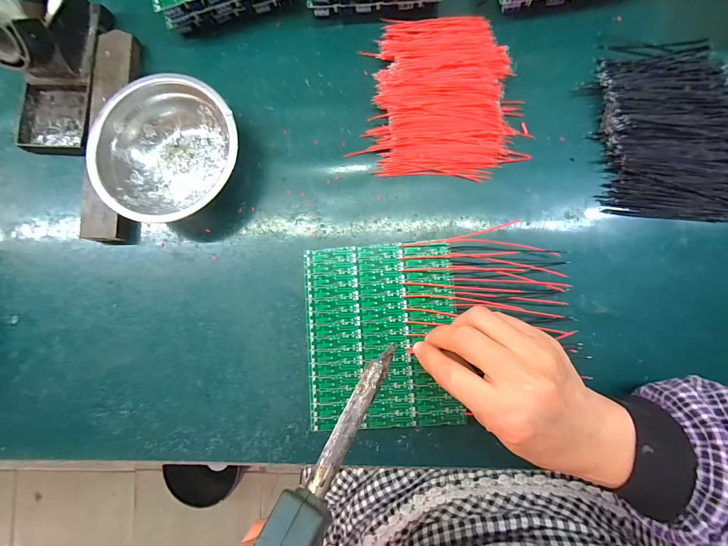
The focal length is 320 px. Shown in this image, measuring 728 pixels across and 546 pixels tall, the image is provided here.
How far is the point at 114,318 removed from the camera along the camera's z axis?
294mm

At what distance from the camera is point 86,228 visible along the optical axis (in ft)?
0.97

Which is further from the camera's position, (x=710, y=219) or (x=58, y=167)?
(x=58, y=167)

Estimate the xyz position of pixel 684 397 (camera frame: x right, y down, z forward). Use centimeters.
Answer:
(21.7, 8.4, 21.7)

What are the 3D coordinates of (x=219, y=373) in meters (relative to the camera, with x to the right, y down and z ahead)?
(-0.129, 0.090, 0.285)

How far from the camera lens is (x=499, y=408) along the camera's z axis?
7.31 inches

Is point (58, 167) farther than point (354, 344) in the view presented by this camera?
Yes

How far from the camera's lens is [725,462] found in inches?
7.49

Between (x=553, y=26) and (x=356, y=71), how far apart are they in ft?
0.61

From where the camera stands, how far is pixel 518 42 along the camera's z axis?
29.2cm

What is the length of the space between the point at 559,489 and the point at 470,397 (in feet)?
0.66

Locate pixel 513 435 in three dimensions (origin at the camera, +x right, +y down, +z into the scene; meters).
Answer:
(0.084, 0.091, 0.181)

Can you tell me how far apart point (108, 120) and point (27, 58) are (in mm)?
79

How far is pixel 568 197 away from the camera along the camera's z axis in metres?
0.28

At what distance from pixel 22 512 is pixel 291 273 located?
52.71 inches

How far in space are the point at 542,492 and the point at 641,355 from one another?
0.15 m

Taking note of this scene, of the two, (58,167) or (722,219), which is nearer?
(722,219)

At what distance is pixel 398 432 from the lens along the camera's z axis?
0.27 m

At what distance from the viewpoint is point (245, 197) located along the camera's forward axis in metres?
0.30

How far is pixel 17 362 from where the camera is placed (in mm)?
297

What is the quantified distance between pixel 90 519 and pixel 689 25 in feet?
5.18
